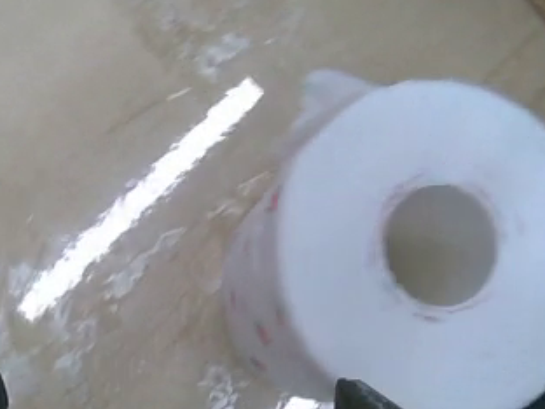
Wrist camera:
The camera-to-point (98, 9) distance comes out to 33.6 centimetres.
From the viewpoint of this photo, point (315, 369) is 20.7 centimetres away.
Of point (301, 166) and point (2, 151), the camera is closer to point (301, 166).
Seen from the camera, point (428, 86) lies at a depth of 23.1 centimetres.
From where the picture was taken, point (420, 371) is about 20.8 centimetres away.
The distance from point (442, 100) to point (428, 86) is 0.6 centimetres.
